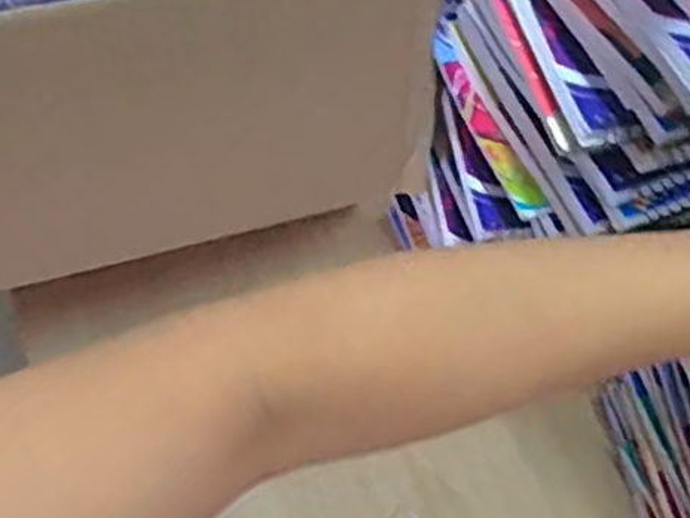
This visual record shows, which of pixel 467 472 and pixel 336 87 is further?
pixel 467 472

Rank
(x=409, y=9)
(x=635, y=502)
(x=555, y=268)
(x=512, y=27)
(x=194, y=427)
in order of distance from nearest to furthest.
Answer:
1. (x=194, y=427)
2. (x=555, y=268)
3. (x=512, y=27)
4. (x=409, y=9)
5. (x=635, y=502)

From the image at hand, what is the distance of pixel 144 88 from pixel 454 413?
9.78 inches

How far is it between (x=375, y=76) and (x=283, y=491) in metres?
0.28

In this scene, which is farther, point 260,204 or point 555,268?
point 260,204

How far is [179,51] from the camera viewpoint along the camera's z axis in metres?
0.44

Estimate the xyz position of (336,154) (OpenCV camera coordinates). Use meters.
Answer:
(-0.006, -0.063, 0.520)

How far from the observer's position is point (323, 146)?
51.4 cm

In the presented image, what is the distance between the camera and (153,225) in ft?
1.67

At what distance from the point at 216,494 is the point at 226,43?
0.26 m

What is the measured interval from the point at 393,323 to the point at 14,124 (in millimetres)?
264

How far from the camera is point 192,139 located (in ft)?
1.58

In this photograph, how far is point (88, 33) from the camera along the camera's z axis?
411 millimetres

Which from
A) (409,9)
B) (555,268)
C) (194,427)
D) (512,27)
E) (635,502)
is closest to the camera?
(194,427)

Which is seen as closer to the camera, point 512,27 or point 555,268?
point 555,268

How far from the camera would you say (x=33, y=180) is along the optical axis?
0.47m

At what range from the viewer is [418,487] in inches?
24.37

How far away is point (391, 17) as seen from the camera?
47.7 cm

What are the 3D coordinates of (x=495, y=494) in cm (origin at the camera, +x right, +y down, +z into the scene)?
(10.4, 16.5, 63.1)

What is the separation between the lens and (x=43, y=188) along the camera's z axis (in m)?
0.47

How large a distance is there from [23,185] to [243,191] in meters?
0.13

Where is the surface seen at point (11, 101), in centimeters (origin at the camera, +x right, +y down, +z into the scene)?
(-17.2, -8.1, 42.8)
